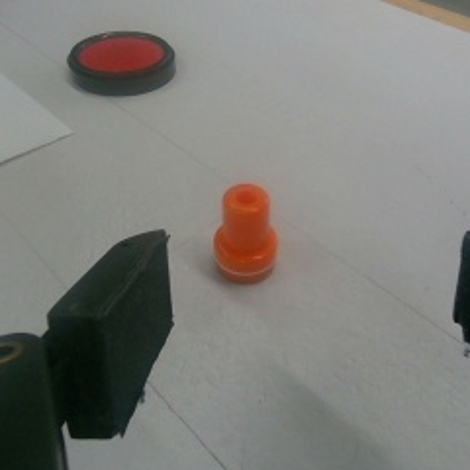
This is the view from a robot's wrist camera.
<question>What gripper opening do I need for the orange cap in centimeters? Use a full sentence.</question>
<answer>The orange cap is approximately 2.4 cm in width.</answer>
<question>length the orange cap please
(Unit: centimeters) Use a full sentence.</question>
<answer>Along its longest axis, the orange cap measures 4.0 cm.</answer>
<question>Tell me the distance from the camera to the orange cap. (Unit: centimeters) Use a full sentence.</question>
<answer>The orange cap appears at a camera distance of 16.5 cm.</answer>
